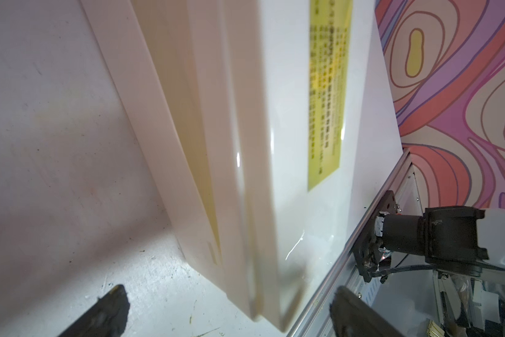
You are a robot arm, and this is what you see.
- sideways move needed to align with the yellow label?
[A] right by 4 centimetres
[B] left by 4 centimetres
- A
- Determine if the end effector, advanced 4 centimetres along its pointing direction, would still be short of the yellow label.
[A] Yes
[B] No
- B
